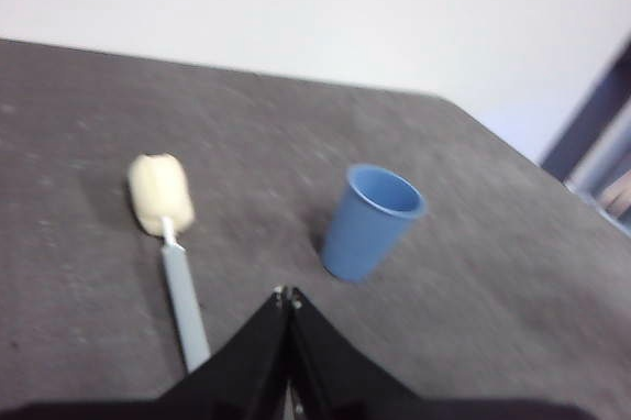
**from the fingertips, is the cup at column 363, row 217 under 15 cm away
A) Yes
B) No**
B

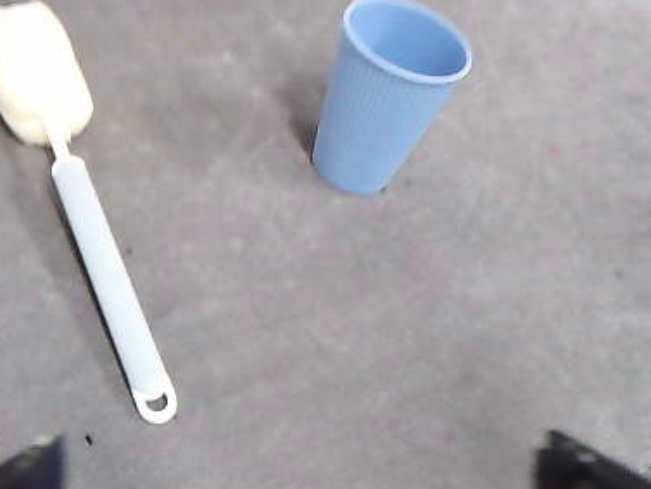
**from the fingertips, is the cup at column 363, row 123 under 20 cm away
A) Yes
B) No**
B

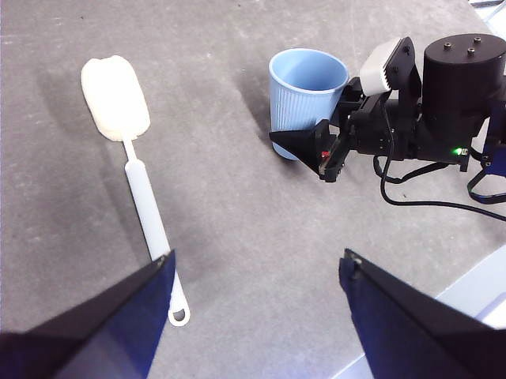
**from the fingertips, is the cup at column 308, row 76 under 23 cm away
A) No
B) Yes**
A

